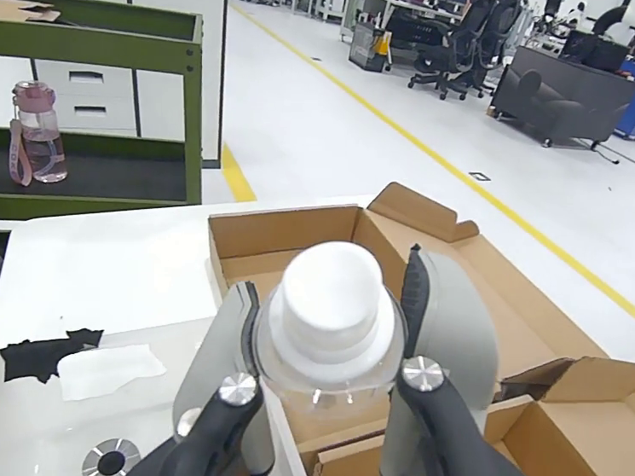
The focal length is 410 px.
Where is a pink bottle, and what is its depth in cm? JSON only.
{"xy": [38, 159], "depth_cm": 91.6}
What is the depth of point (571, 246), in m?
2.08
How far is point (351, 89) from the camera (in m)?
3.54
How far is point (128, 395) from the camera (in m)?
0.35
